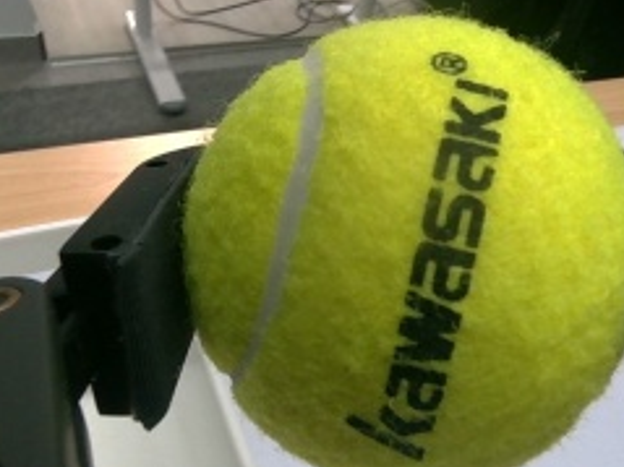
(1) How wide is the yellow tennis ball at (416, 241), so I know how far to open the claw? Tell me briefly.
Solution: The yellow tennis ball at (416, 241): about 6.6cm.
